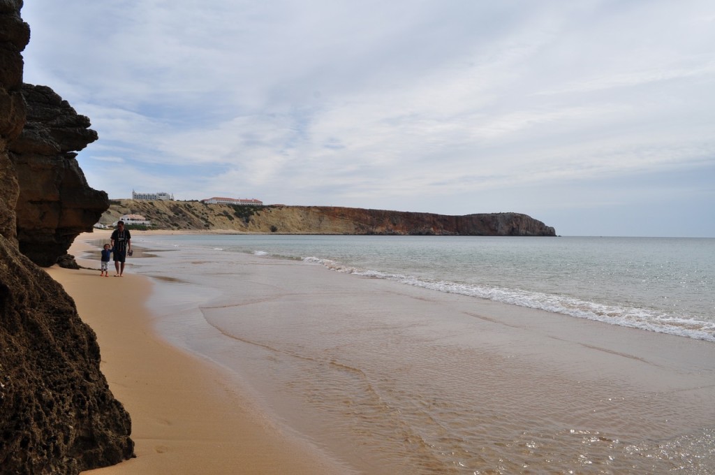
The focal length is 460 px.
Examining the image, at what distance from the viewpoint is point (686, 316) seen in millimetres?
10234

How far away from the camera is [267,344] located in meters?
6.43

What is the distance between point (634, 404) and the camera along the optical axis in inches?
176

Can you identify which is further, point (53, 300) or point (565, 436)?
point (565, 436)

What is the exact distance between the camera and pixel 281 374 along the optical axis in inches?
201

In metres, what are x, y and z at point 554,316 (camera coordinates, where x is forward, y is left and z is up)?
(9.81, -4.21, -1.69)

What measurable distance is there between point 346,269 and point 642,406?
17.3 metres

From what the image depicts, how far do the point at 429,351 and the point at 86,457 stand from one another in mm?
4550

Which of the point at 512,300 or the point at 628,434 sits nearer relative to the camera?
the point at 628,434

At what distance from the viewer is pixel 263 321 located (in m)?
8.13

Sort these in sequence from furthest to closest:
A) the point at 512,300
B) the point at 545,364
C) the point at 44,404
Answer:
the point at 512,300 > the point at 545,364 > the point at 44,404

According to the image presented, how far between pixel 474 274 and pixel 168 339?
1621 centimetres

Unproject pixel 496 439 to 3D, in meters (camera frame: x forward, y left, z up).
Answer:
(3.58, -1.08, -1.58)

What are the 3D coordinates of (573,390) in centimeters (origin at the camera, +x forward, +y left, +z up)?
(485, -228, -161)

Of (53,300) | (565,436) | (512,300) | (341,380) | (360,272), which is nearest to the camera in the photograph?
(53,300)

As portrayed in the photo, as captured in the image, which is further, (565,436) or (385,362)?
(385,362)

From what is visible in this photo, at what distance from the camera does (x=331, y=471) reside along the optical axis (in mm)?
3016

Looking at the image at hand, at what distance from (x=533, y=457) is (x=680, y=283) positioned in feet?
62.5

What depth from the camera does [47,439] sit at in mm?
2139

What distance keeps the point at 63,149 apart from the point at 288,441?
41.8 ft

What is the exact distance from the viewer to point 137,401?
3852mm

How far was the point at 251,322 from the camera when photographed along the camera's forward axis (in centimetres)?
805

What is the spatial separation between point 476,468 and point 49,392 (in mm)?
2600
